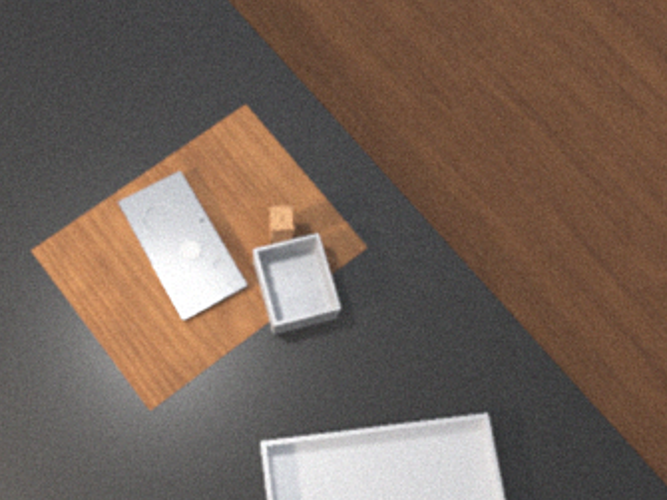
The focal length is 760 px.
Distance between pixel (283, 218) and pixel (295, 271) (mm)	89
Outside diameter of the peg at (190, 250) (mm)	26
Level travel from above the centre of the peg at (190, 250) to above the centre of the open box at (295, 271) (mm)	155
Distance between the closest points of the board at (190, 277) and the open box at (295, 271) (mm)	19
